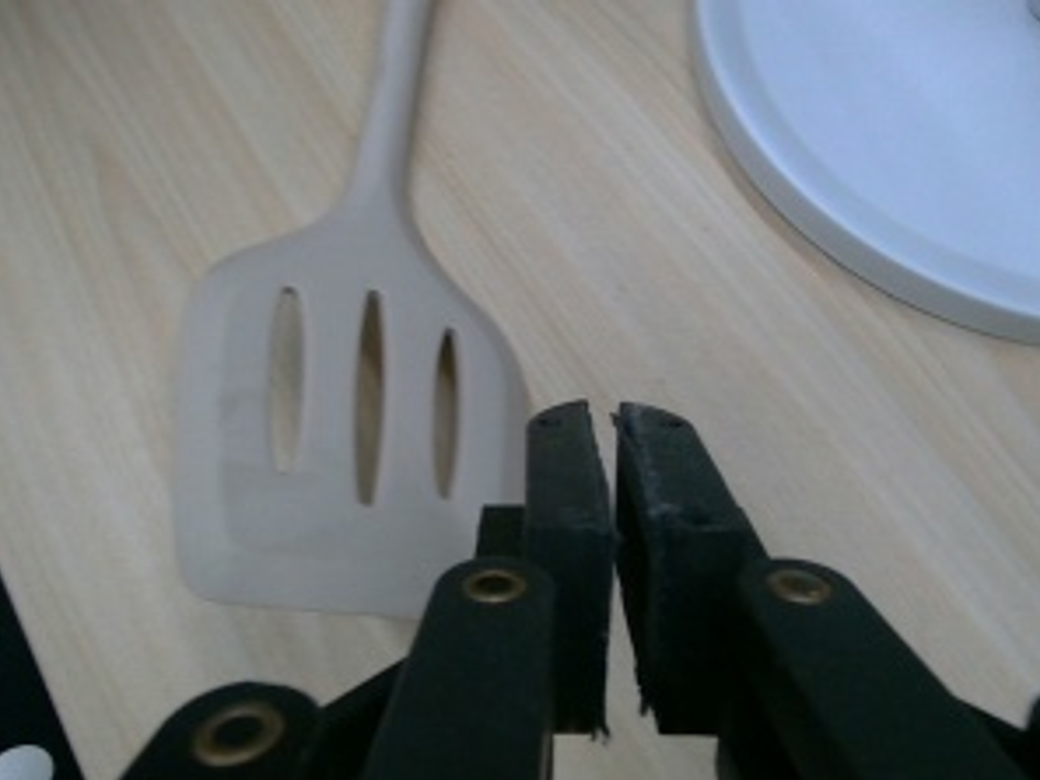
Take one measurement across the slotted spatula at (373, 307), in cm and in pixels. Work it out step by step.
True size ≈ 6.7 cm
Endpoints: (187, 307), (477, 307)
Size in pixels = 477 - 187 = 290 px
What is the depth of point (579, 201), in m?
0.212
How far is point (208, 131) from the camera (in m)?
0.221
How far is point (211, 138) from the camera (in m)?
0.221
